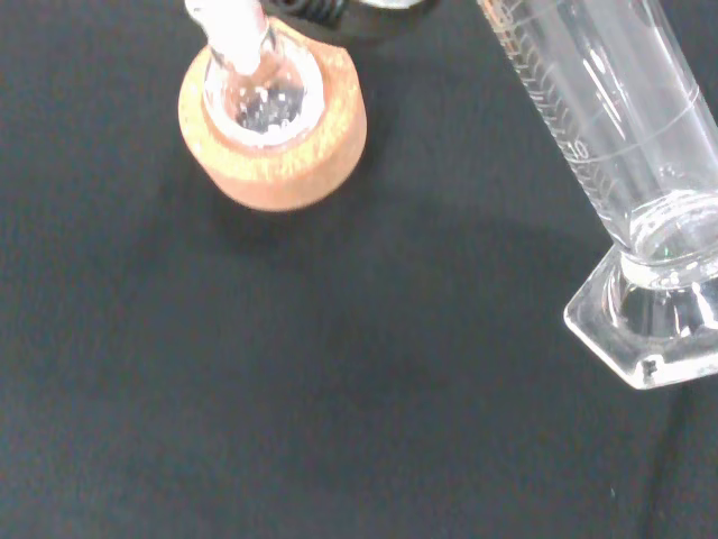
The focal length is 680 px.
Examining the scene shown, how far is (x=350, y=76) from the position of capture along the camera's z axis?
11.59 inches

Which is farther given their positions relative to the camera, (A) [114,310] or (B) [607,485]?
(A) [114,310]

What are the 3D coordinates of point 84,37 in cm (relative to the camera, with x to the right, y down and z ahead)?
(-14.2, -11.9, 35.5)

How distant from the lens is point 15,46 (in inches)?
14.10

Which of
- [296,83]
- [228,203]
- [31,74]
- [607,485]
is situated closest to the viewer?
[607,485]

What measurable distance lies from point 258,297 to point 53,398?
9.7 centimetres

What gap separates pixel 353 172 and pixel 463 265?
0.220ft

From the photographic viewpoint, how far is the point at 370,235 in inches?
11.87

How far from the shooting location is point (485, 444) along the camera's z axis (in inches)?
10.54

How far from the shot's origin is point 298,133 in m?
0.287

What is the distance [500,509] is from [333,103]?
0.576 ft

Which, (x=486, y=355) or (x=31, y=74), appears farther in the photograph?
(x=31, y=74)

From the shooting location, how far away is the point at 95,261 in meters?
0.314

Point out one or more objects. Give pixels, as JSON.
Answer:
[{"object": "cork ring", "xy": [274, 124]}]

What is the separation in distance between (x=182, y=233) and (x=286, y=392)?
90 mm

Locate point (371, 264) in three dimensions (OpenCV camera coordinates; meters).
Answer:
(0.004, -0.003, 0.297)

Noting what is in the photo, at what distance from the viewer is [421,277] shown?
292 millimetres

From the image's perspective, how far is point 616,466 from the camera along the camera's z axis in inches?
10.22
